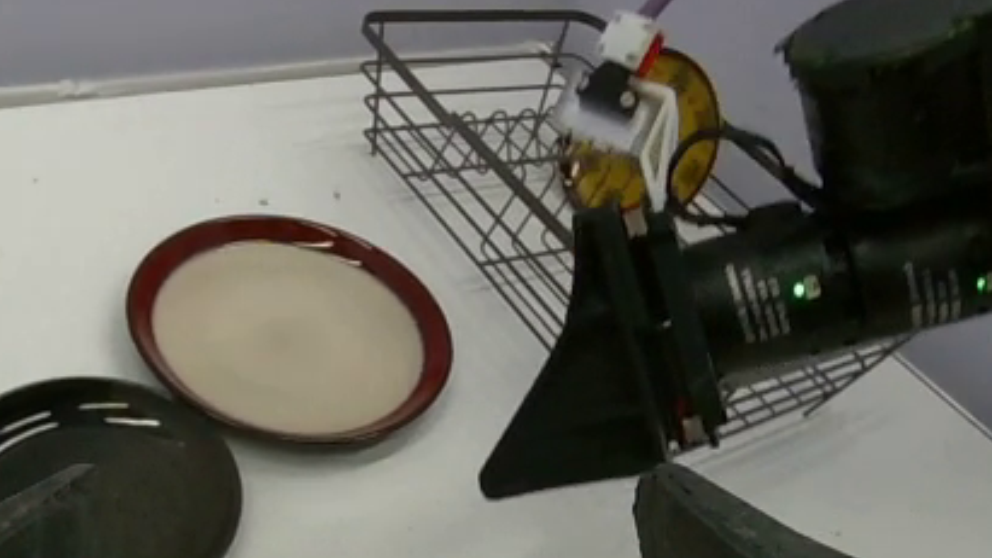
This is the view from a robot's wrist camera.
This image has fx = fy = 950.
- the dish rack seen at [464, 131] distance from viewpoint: 66 cm.
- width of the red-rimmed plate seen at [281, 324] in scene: 20 cm.
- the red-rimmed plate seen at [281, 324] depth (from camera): 60 cm.
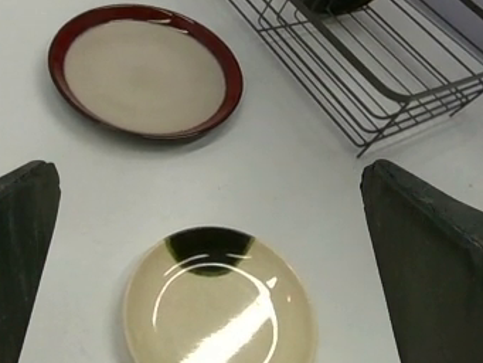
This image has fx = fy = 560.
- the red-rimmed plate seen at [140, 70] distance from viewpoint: 59 cm.
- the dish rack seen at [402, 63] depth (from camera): 75 cm.
